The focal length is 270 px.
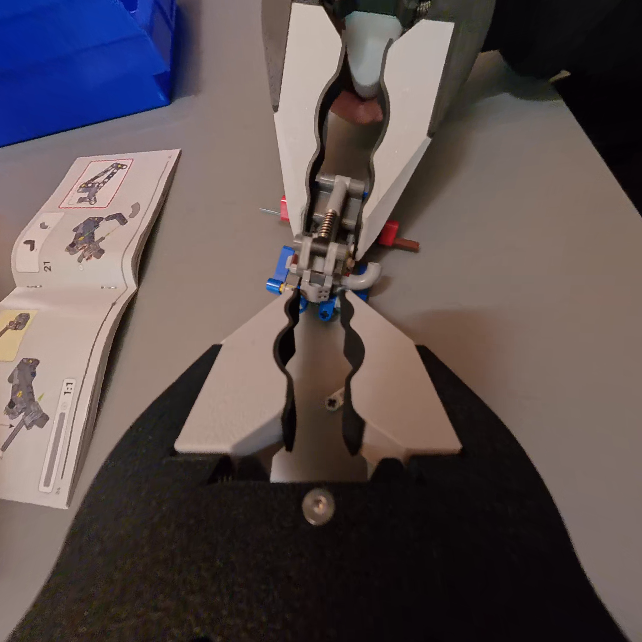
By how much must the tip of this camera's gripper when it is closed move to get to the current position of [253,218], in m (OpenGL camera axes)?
(-0.050, 0.062, -0.049)

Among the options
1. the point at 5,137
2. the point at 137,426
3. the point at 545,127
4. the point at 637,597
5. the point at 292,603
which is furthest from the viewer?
the point at 5,137

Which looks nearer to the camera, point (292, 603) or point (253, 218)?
point (292, 603)

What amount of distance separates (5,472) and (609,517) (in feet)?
1.04

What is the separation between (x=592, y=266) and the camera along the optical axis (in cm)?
15.7

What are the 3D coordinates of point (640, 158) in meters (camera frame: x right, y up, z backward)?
(0.201, 0.102, -0.169)

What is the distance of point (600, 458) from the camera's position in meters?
0.13

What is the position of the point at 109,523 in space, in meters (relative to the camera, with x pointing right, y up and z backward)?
(-0.040, -0.038, -0.051)

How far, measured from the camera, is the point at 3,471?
0.16 m

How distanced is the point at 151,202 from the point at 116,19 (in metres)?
0.13

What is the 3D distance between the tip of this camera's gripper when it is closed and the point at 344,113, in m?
0.12

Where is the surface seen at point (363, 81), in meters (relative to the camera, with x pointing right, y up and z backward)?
(0.023, 0.131, -0.147)

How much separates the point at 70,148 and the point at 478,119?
36.3 cm

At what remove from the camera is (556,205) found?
17.3 centimetres

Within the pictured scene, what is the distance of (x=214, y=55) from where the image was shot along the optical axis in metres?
0.28

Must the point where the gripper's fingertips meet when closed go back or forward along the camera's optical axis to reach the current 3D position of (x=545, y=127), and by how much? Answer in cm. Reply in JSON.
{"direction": "forward", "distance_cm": 4.1}

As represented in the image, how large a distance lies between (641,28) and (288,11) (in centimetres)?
20.6

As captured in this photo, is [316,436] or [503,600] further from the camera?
[316,436]

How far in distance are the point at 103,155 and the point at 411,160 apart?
27.9cm

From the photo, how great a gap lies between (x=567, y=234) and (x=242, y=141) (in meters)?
0.25

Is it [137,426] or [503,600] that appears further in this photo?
[137,426]

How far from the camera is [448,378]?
0.271ft

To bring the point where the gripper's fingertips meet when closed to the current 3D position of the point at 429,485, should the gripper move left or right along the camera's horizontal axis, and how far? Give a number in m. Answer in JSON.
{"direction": "right", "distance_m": 0.023}

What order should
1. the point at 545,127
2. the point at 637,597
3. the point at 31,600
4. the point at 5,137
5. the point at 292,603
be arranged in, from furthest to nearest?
the point at 5,137, the point at 545,127, the point at 31,600, the point at 637,597, the point at 292,603

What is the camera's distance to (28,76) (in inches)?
8.66

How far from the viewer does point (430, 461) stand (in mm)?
62

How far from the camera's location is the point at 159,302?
18.7cm
